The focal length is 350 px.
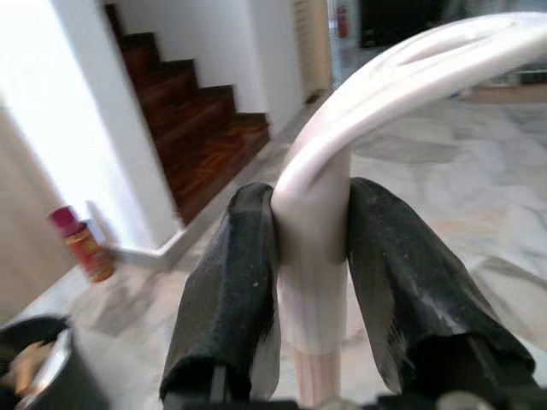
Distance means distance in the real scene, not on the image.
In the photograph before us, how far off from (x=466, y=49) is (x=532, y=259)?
1251 mm

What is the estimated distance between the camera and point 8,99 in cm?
110.6

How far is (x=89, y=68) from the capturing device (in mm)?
956

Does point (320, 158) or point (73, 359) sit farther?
point (73, 359)

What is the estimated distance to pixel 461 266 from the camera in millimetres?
66

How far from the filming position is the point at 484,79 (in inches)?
2.54

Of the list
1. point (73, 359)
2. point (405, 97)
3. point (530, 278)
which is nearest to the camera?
point (405, 97)

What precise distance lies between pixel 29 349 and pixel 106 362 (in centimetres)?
20.7

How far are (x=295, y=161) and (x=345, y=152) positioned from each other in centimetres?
1.1

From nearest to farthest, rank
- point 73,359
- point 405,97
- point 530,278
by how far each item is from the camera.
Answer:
point 405,97 < point 73,359 < point 530,278

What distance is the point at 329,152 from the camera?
70 millimetres

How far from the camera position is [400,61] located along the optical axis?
0.214 ft

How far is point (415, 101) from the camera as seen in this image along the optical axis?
0.209 feet

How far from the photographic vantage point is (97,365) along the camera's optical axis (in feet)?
3.258

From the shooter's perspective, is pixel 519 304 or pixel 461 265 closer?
pixel 461 265

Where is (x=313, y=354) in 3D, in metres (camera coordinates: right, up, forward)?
(0.013, -0.051, 0.115)

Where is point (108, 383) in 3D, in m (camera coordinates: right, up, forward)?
(-0.455, -0.501, 0.944)

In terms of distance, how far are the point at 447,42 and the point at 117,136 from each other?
3.683 feet

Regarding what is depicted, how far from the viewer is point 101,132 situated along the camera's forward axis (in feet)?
3.329

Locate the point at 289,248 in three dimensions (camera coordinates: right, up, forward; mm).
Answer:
(4, -12, 86)

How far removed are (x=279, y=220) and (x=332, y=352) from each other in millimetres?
66

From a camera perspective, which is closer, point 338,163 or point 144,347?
point 338,163
